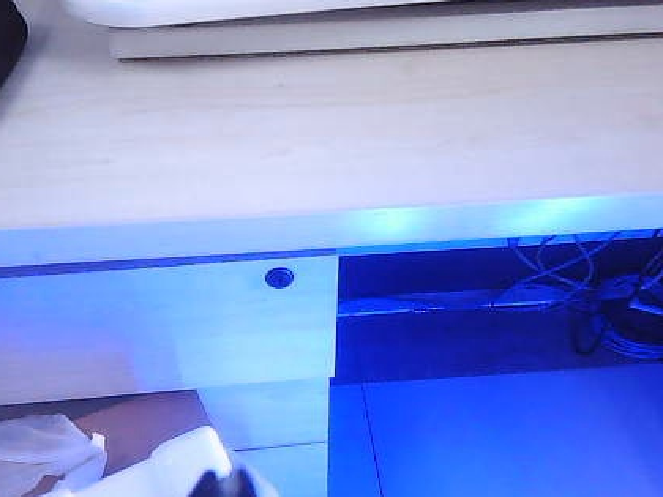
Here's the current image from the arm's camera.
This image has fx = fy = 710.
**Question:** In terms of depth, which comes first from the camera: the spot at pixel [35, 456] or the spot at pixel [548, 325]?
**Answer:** spot at pixel [35, 456]

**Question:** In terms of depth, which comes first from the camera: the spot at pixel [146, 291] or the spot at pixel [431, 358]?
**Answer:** spot at pixel [146, 291]

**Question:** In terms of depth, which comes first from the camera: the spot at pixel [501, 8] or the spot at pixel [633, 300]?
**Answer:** spot at pixel [501, 8]

